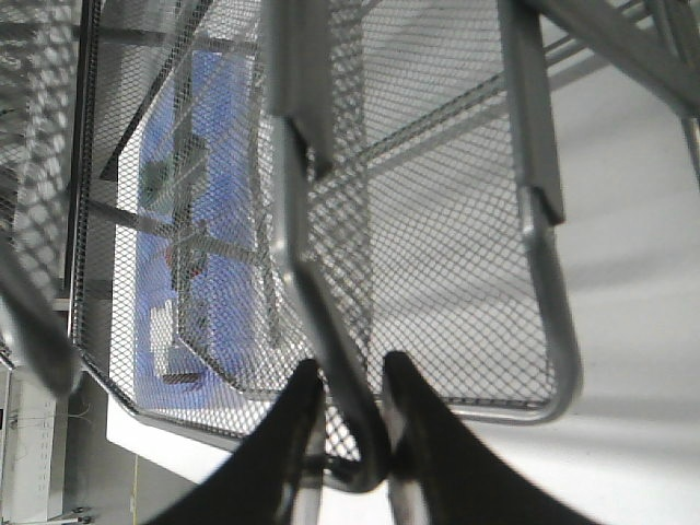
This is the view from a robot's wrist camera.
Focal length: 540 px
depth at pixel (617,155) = 17.9 centimeters
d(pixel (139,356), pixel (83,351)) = 3.1 centimeters
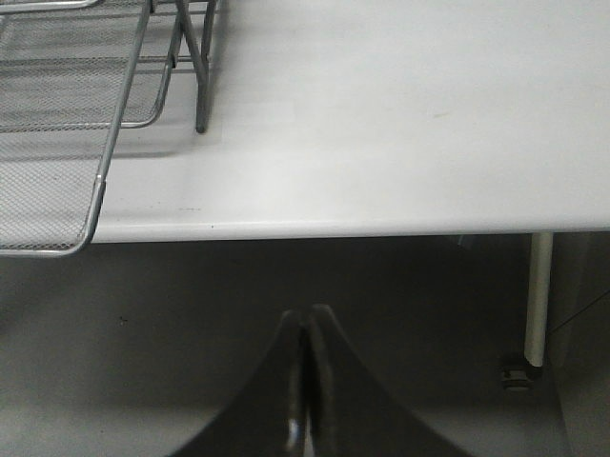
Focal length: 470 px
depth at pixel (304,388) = 8.5 centimeters
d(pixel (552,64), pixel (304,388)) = 52.6 centimeters
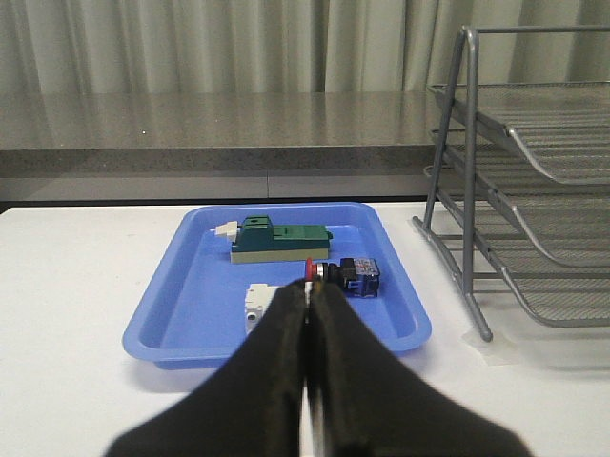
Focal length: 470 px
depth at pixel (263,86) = 124.5 centimeters
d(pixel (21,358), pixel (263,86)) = 95.5 centimeters
